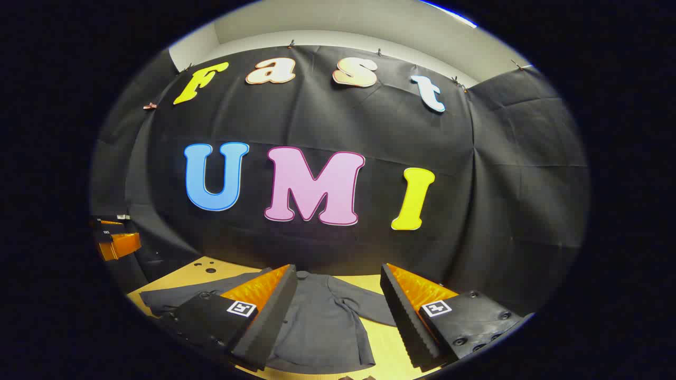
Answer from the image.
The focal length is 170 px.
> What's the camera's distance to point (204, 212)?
55.6 cm
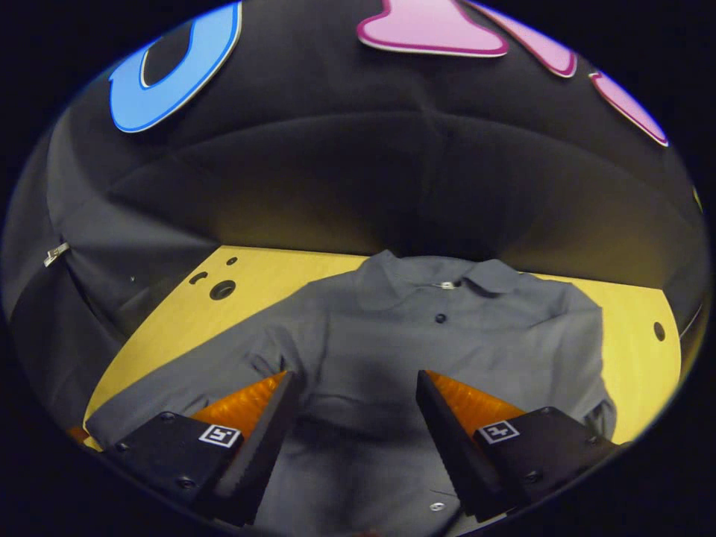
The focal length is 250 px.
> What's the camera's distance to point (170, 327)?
35.0 cm
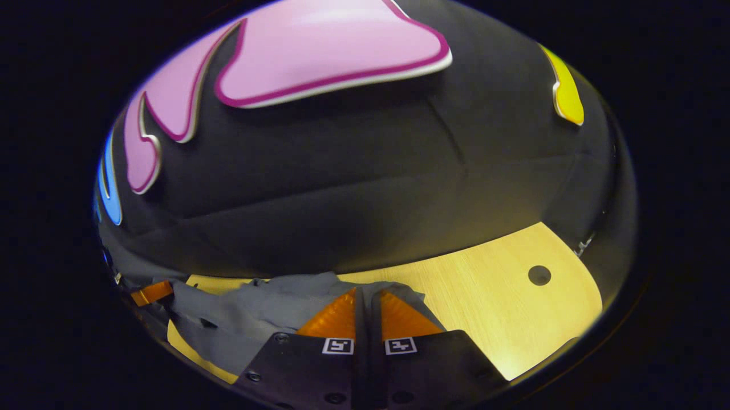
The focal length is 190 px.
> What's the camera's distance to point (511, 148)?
13.9 cm
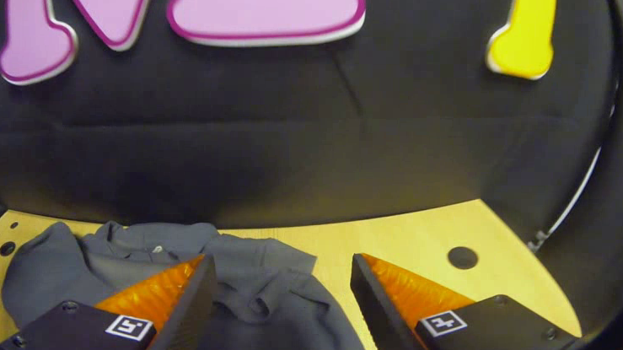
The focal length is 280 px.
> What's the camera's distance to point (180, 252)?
33.7 cm
